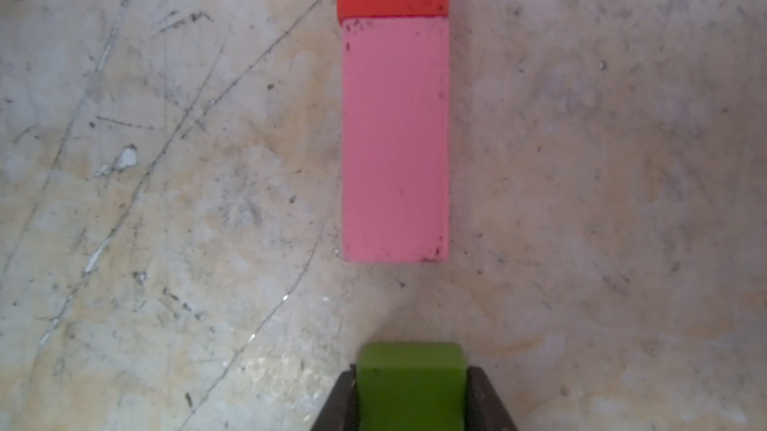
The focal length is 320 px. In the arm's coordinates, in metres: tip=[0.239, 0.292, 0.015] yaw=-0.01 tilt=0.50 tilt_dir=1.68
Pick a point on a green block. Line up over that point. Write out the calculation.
Green block: at (410, 376)
Spot straight below the gripper: (408, 398)
Offset right in the image ≈ 0.001 m
Offset up in the image ≈ 0.009 m
Image right, in the arm's axes = (cos(yaw), sin(yaw)) = (cos(-0.01), sin(-0.01)) = (1.000, -0.010)
Image up, in the arm's axes = (-sin(yaw), cos(yaw)) = (0.010, 1.000)
Move = offset right · image right + offset up · image up = 0.001 · (1.000, -0.010) + 0.009 · (0.010, 1.000) = (0.001, 0.009) m
New position = tip + move = (0.239, 0.292) + (0.001, 0.009) = (0.240, 0.301) m
Length of the move = √(0.001² + 0.009²) = 0.009 m
Lined up before the move (within 0.02 m)? 0.009 < 0.02, so yes
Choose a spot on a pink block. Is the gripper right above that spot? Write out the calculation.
Pink block: at (397, 50)
Spot straight below the gripper: (408, 398)
Offset right in the image ≈ -0.003 m
Offset up in the image ≈ 0.091 m
Image right, in the arm's axes = (cos(yaw), sin(yaw)) = (cos(-0.01), sin(-0.01)) = (1.000, -0.010)
Image up, in the arm's axes = (-sin(yaw), cos(yaw)) = (0.010, 1.000)
Move = offset right · image right + offset up · image up = -0.003 · (1.000, -0.010) + 0.091 · (0.010, 1.000) = (-0.002, 0.091) m
New position = tip + move = (0.239, 0.292) + (-0.002, 0.091) = (0.237, 0.383) m
Length of the move = √((-0.002)² + 0.091²) = 0.091 m
Lined up (within 0.02 m)? 0.091 ≥ 0.02, so no
